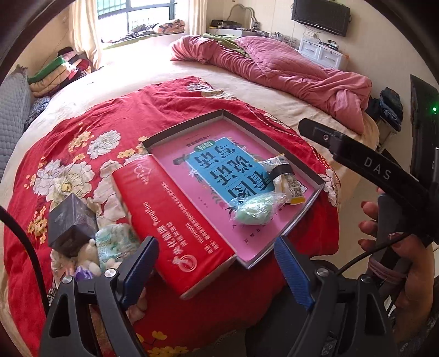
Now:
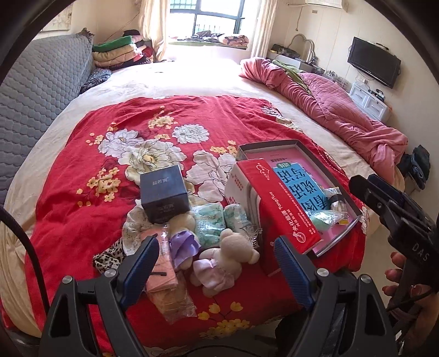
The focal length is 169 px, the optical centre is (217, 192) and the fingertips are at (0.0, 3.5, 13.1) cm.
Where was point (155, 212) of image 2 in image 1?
[65, 248]
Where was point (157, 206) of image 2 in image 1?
[60, 243]
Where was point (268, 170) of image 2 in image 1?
[150, 169]
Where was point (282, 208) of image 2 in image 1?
[159, 222]
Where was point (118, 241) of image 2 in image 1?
[53, 280]
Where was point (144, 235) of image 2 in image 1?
[60, 274]
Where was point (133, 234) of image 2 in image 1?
[57, 273]
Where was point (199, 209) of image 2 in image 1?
[99, 235]
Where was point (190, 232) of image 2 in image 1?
[91, 263]
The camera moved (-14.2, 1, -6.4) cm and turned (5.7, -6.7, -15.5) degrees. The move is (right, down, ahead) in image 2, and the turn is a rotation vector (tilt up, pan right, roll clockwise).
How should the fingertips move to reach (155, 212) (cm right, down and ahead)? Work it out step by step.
In image 1: (65, 248)
Lens distortion: too large to triangulate
Estimated depth ≈ 25.8 cm
Right of the camera ≈ -10.0 cm
Down from the camera ≈ 3.3 cm
From the fingertips = (right, down, depth) − fingertips = (-10.0, 3.3, 25.8) − (0.0, 3.5, 13.1) = (-10.0, -0.2, 12.7) cm
Would closing now pinch that exact spot? no
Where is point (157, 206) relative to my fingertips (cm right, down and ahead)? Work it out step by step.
In image 1: (60, 243)
Lens distortion: too large to triangulate
Estimated depth ≈ 25.1 cm
Right of the camera ≈ -9.4 cm
Down from the camera ≈ 2.2 cm
From the fingertips = (right, down, depth) − fingertips = (-9.4, 2.2, 25.1) − (0.0, 3.5, 13.1) = (-9.4, -1.3, 12.0) cm
Would closing now pinch that exact spot? no
